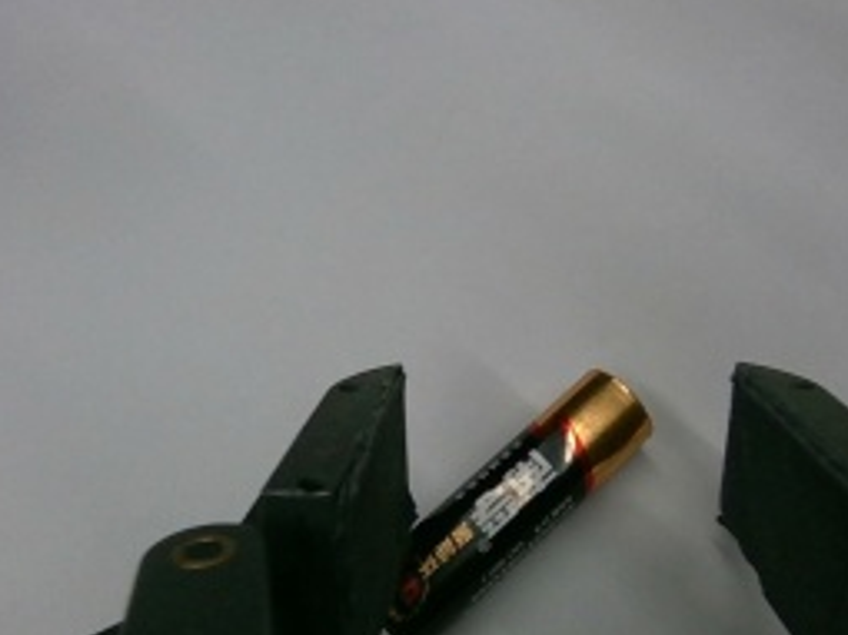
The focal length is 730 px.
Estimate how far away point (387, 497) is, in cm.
8.3
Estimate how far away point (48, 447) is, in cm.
12.8
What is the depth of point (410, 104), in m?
0.16
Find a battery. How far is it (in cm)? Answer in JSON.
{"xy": [583, 437], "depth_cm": 10.9}
